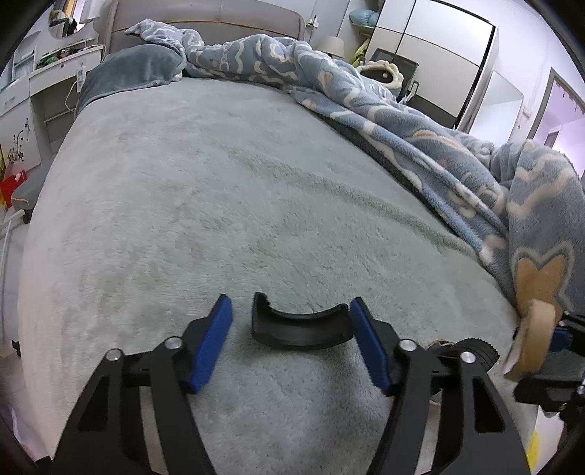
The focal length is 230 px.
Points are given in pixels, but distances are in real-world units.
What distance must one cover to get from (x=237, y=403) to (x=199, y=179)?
0.176 metres

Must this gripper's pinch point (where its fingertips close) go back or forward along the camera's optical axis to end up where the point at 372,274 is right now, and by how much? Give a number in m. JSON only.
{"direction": "forward", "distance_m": 0.026}

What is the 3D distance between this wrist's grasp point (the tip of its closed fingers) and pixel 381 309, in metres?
0.062

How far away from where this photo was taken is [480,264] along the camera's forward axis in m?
0.204

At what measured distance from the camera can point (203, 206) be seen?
0.164 m

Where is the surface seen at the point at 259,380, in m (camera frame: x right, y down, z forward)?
(-0.015, 0.066, 0.091)

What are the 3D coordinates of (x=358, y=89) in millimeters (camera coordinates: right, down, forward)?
(144, -326, 385)

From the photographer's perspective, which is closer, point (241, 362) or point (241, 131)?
point (241, 362)

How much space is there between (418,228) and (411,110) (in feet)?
2.382

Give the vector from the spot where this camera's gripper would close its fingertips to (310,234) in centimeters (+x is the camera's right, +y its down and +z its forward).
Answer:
(1.5, -4.0, 3.9)

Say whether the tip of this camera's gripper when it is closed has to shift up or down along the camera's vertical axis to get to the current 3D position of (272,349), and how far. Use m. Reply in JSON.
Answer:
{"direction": "down", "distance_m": 0.019}

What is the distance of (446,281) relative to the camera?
0.172 meters

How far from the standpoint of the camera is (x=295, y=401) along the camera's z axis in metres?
0.087

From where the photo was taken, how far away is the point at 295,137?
12.27 inches

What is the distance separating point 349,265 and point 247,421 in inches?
4.74

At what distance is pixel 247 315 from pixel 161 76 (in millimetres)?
825

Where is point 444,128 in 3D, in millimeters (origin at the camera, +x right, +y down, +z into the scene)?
(376, -275, 401)

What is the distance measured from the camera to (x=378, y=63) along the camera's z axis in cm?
129.8

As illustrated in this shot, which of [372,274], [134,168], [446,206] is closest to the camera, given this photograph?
[372,274]

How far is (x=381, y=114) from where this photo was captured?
0.344m

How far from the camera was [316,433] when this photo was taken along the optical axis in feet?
0.251

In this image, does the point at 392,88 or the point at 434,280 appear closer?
the point at 434,280

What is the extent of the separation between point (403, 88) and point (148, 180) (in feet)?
6.682

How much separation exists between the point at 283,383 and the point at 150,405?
0.067m

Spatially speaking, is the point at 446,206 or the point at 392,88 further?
the point at 392,88

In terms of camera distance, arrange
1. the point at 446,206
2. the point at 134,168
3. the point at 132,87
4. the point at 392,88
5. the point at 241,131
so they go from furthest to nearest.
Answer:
the point at 392,88 > the point at 132,87 > the point at 241,131 > the point at 446,206 > the point at 134,168

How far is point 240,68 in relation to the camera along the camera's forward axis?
59.8 centimetres
